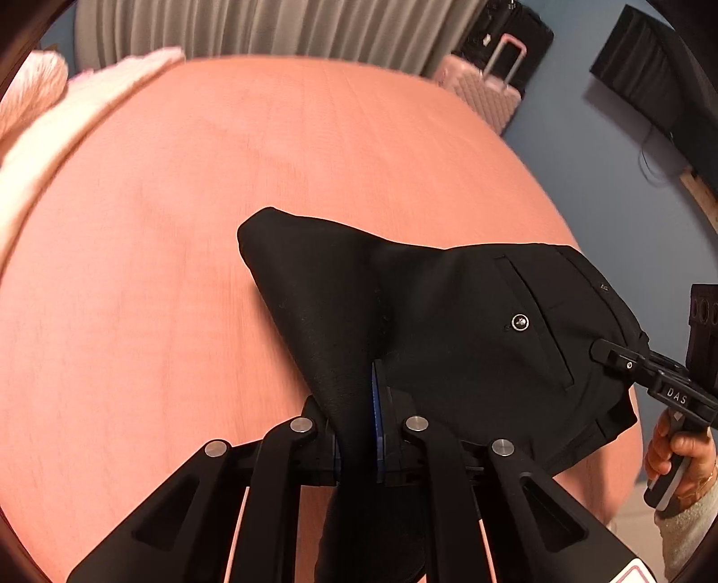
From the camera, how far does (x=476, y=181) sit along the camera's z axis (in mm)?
412

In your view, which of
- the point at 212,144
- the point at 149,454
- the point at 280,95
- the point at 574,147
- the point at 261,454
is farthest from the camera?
the point at 574,147

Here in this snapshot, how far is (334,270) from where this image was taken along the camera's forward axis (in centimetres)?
14.9

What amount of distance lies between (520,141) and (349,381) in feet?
4.399

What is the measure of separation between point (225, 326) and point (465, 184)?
1.290 ft

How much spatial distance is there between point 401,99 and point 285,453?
2.393 ft

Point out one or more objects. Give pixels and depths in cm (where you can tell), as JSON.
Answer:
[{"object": "black pants", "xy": [448, 323]}, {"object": "pink suitcase", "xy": [484, 90], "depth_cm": 85.4}, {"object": "pink quilted bedspread", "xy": [224, 178], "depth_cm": 26.7}]

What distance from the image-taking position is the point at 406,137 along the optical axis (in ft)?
1.388

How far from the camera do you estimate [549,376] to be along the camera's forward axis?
0.482 ft

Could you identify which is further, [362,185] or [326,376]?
[362,185]

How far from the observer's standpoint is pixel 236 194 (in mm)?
260

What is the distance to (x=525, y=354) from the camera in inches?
6.04

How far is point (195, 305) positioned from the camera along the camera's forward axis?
0.639 ft

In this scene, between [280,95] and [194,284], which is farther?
[280,95]

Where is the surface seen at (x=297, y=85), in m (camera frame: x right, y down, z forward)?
(-0.139, -0.474, 0.457)

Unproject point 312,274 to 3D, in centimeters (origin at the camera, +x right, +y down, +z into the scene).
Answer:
(-2.5, -1.5, 14.1)

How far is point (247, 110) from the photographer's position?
356mm

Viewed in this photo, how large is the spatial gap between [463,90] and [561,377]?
1238 millimetres
